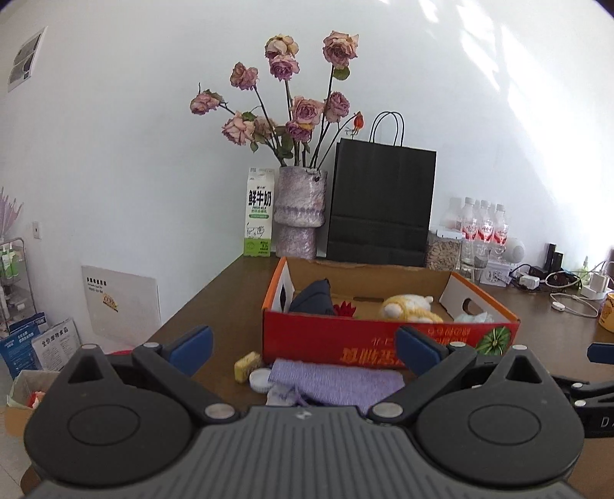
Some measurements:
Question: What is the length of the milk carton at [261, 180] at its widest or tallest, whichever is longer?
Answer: 22.9 centimeters end to end.

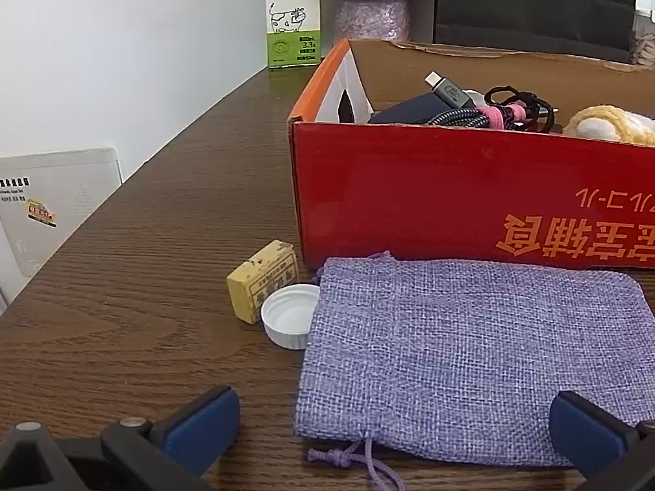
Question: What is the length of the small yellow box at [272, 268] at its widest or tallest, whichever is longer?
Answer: 3.5 centimeters end to end.

